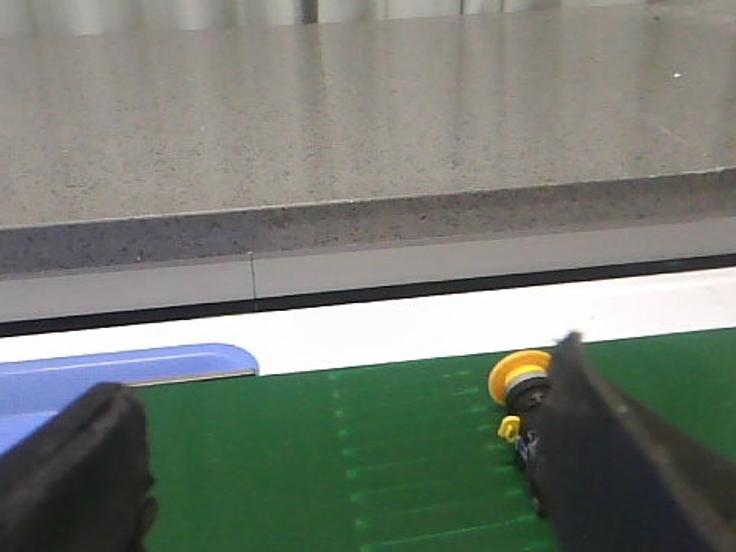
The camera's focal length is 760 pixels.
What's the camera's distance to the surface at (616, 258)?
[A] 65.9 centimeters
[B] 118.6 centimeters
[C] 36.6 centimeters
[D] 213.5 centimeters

[A] 65.9 centimeters

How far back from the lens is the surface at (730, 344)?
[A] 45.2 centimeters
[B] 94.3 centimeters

[A] 45.2 centimeters

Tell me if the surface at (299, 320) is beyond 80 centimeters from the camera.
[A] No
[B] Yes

[A] No

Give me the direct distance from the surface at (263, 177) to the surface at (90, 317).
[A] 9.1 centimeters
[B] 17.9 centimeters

[B] 17.9 centimeters

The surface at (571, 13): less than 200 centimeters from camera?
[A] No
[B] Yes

[B] Yes

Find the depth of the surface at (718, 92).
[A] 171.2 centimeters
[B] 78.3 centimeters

[B] 78.3 centimeters

